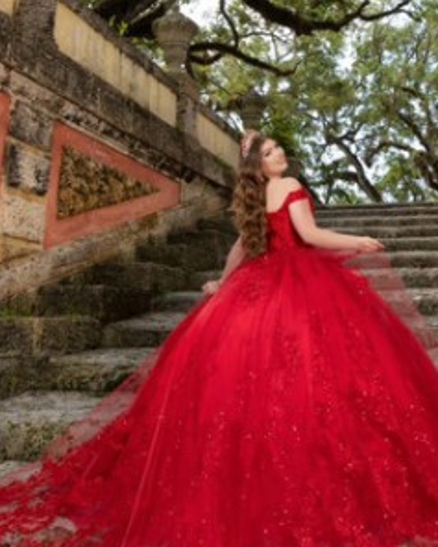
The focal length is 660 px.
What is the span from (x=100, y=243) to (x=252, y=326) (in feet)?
11.3

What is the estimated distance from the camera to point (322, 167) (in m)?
22.3

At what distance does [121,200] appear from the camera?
6.19 meters

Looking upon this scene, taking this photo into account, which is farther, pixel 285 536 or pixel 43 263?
pixel 43 263

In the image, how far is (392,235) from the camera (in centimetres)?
744

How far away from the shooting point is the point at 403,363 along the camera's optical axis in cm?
262

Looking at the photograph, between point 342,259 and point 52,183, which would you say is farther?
point 52,183

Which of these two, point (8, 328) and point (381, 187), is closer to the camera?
point (8, 328)

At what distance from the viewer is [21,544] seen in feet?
7.32

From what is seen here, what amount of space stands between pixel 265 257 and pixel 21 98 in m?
2.65

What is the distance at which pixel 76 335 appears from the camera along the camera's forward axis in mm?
4642

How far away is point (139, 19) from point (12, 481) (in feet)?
33.2

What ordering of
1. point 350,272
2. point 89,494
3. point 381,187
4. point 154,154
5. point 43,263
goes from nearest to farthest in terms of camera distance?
1. point 89,494
2. point 350,272
3. point 43,263
4. point 154,154
5. point 381,187

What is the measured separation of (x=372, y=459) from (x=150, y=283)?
3.95m

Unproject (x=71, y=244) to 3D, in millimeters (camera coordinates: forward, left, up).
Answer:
(5398, 1176, 197)

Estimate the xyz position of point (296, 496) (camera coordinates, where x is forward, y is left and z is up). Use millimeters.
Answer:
(2050, -254, -729)

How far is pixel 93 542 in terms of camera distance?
2.16m

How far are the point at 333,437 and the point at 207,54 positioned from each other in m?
13.6

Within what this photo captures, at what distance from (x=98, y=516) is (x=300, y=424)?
81 centimetres

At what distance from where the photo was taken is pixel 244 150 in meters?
3.21

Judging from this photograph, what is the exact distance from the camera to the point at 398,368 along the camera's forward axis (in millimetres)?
2550

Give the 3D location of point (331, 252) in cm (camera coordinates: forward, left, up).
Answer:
(311, -53, 8)

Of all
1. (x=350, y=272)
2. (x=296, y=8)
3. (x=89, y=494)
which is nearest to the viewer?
(x=89, y=494)
